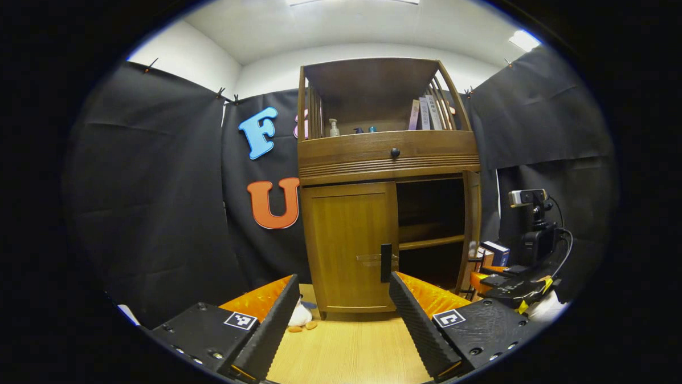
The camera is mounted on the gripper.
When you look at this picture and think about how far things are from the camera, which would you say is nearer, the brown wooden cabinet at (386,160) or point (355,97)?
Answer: It's the brown wooden cabinet at (386,160).
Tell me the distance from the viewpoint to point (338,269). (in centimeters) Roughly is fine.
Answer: 50 centimeters, roughly.
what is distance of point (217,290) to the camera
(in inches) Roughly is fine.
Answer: Roughly 27 inches from the viewpoint.
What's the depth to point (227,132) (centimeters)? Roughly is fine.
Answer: Around 96 centimeters.
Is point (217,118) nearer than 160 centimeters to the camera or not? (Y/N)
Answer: Y
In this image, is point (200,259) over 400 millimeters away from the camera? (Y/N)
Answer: Y
